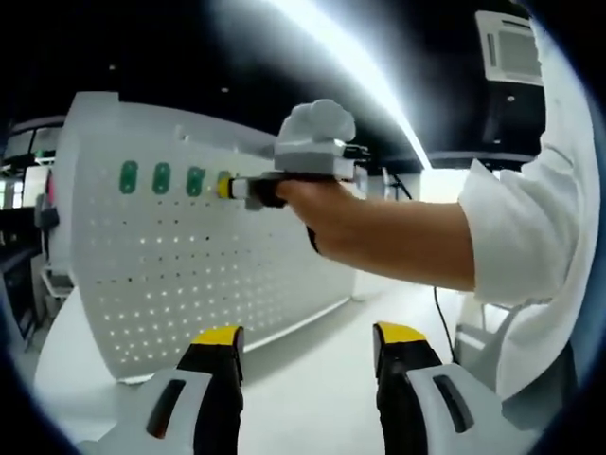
Of the spot at pixel x=412, y=291 and the spot at pixel x=322, y=323, which one is farther from the camera? Answer in JSON. -> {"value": "spot at pixel x=412, y=291"}
Need depth of the spot at pixel x=441, y=194 from the camera. Answer in inches. Answer in JSON. -> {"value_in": 171.5}
Along the viewing direction, how far away is the spot at pixel x=418, y=277? Answer in inches. Answer in JSON. -> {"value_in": 5.5}
camera to the spot at pixel x=204, y=119 distance pls
Answer in inches. Answer in JSON. -> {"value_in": 92.1}
Is the spot at pixel x=358, y=300 nearer than 50 in to the camera or not? Answer in JSON. -> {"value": true}
Give me the range from the camera to the spot at pixel x=359, y=88. Answer in inches. Answer in JSON. -> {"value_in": 83.6}
